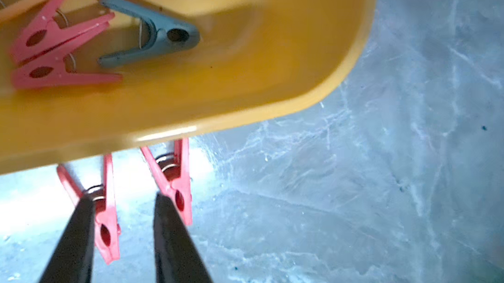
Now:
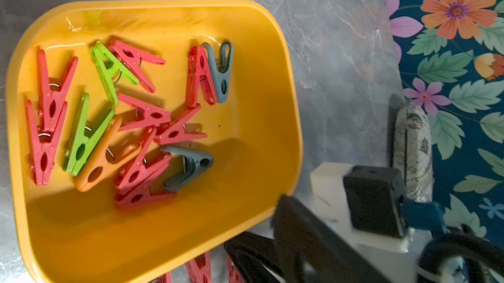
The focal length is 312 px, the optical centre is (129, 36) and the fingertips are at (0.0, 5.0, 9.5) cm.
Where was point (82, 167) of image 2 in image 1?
out of view
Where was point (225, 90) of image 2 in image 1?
out of view
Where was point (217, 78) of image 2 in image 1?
out of view
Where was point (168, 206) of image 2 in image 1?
[100, 94]
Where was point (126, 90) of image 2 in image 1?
out of view
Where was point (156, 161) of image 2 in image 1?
[83, 21]
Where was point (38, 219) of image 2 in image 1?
out of view
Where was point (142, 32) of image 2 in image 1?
out of view
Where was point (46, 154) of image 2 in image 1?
out of view
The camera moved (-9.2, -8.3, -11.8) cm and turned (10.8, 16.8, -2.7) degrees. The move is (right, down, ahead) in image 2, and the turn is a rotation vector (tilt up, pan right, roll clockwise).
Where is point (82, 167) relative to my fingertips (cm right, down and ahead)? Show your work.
Same point in image 1: out of view, so can't triangulate
Depth by eye ~ 23.5 cm
Right of the camera ~ -3.5 cm
Down from the camera ~ 9.3 cm
From the fingertips = (right, down, depth) - fingertips = (-3.5, 9.3, 23.5) - (0.0, 5.0, 9.5) = (-3.5, 4.3, 14.0) cm
Between the fingers? no
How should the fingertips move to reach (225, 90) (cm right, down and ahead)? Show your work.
Same point in image 1: out of view, so can't triangulate
Depth by eye ~ 30.9 cm
Right of the camera ~ 9.5 cm
Down from the camera ~ 5.1 cm
From the fingertips = (right, down, depth) - fingertips = (9.5, 5.1, 30.9) - (0.0, 5.0, 9.5) = (9.5, 0.1, 21.4) cm
Between the fingers? no
